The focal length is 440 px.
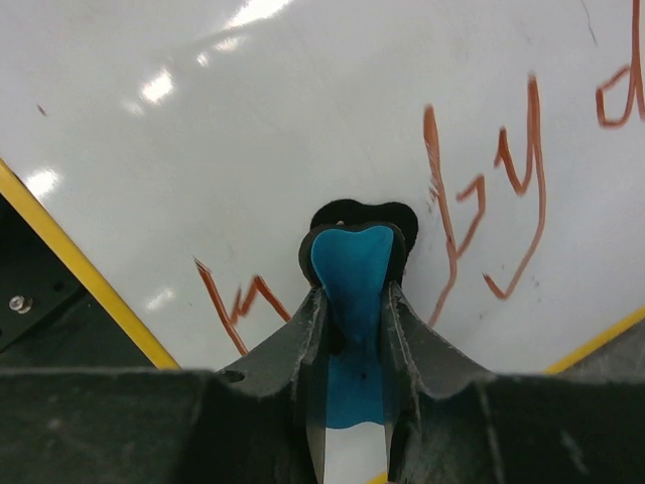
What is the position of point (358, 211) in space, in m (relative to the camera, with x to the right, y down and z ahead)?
(0.012, -0.010, 0.145)

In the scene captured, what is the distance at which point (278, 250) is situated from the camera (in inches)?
5.63

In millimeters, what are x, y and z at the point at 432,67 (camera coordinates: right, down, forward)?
(36, -57, 139)

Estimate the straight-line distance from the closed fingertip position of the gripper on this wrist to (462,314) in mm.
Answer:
48

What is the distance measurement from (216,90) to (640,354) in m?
0.235

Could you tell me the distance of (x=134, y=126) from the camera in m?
0.127

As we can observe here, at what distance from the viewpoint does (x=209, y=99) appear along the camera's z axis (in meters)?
0.129

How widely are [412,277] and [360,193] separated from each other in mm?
38

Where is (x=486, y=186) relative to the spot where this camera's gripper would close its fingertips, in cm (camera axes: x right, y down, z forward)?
(4.8, -3.8, 0.5)

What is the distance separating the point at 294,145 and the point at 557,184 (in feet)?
0.340

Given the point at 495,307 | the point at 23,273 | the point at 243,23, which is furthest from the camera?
the point at 23,273

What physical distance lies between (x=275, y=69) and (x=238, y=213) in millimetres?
45

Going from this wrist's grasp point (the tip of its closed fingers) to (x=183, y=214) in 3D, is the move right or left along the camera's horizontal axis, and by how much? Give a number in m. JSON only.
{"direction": "left", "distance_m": 0.053}

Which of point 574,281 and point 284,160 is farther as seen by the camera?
point 574,281

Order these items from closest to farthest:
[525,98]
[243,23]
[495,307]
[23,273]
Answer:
[243,23] → [525,98] → [495,307] → [23,273]

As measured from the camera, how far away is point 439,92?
0.141 meters

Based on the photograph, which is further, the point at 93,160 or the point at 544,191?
the point at 544,191

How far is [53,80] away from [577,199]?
18.2 cm

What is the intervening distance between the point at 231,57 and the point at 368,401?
0.109 m

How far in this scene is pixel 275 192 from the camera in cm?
13.8

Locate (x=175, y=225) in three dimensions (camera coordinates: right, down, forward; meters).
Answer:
(-0.044, -0.005, 0.136)

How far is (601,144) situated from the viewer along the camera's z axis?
16.3 centimetres

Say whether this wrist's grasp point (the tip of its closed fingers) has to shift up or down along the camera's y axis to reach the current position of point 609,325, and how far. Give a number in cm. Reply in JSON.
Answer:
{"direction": "down", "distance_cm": 2.1}

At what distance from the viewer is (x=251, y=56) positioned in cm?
12.8

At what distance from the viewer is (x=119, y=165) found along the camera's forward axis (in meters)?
0.129

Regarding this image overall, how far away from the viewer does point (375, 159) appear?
14.2 centimetres

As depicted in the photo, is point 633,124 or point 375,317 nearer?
point 375,317
